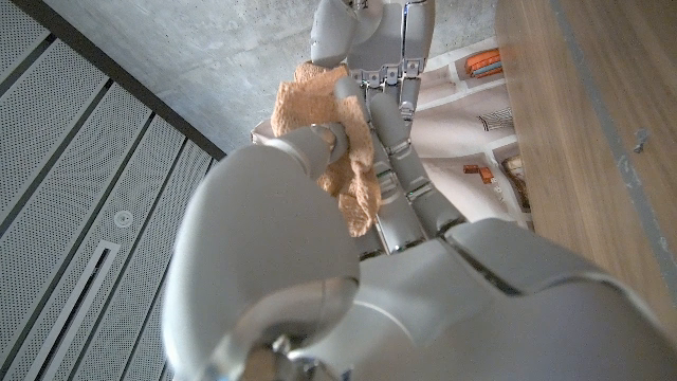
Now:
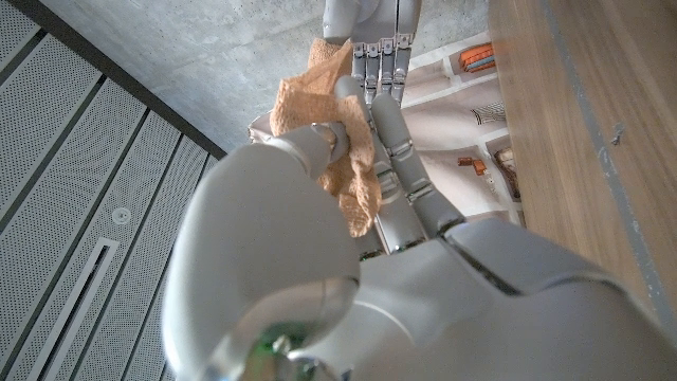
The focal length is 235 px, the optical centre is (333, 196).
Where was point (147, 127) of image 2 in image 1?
[151, 131]
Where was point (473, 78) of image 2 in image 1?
[480, 84]
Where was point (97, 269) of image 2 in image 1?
[98, 272]
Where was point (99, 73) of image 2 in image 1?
[106, 77]
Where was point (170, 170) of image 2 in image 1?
[174, 174]
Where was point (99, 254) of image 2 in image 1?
[100, 257]
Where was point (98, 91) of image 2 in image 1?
[105, 95]
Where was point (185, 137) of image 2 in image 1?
[189, 141]
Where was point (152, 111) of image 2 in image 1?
[157, 115]
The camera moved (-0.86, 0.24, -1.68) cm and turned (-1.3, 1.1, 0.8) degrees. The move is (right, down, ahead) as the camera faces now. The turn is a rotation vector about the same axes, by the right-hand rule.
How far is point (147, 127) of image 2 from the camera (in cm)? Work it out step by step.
Same point in image 1: (151, 131)
Lens distortion: small
With the camera's turn undone = (151, 131) rotated by (1.3, -1.1, -0.8) degrees = (141, 127)
Parallax in x = 141 - 147 = -6 px, too small to triangulate
Depth by eye: about 122.5 cm
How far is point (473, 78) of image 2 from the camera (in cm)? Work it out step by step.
Same point in image 1: (480, 84)
Lens distortion: small, but non-square pixels can throw off triangulation
Depth by eye: about 68.9 cm
